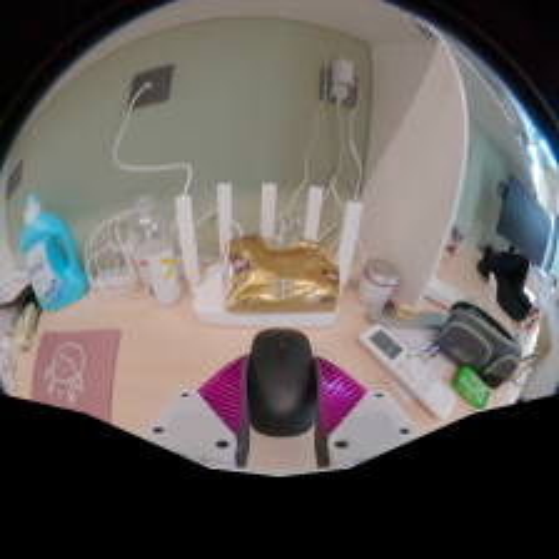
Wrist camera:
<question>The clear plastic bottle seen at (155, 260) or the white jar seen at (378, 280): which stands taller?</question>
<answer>The clear plastic bottle</answer>
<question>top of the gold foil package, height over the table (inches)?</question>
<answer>4.8 in</answer>
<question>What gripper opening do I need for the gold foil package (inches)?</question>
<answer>3.4 in</answer>
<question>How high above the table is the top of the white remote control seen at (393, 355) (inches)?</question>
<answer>0.8 in</answer>
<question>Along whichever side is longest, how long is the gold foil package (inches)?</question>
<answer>5.9 in</answer>
